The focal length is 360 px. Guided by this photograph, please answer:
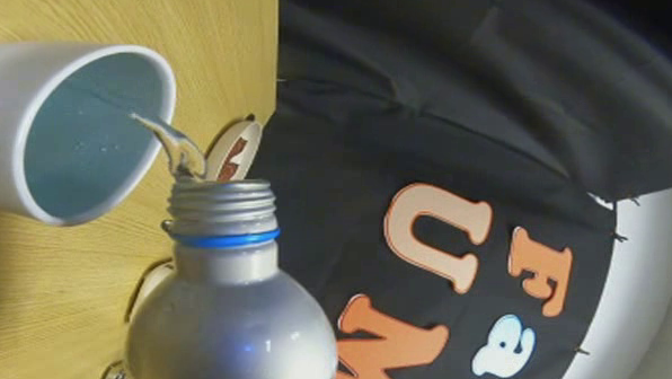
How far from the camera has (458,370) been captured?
28.55 inches

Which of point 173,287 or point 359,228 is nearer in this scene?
point 173,287

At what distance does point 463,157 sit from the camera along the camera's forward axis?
0.86 m

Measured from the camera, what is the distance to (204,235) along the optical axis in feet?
0.28

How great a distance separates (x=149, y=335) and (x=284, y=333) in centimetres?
3.7

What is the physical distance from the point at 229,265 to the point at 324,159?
0.72m

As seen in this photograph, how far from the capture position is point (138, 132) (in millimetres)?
144

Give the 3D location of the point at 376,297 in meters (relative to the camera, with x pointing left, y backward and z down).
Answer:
(-0.091, -0.730, 0.250)

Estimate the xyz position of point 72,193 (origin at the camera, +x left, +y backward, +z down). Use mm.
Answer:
(104, -120, -4)

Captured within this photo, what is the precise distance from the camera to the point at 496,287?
2.609 feet

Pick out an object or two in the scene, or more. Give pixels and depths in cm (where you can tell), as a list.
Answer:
- bottle (231, 371): 7.6 cm
- white cup (26, 129)

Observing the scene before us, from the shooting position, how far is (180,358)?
0.07 metres

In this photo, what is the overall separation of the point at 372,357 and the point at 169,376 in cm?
72.2

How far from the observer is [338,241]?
0.75 metres

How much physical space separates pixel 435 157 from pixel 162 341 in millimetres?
832

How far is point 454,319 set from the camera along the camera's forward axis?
751 mm

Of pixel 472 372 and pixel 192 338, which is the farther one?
pixel 472 372

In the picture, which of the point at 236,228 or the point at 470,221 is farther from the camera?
the point at 470,221
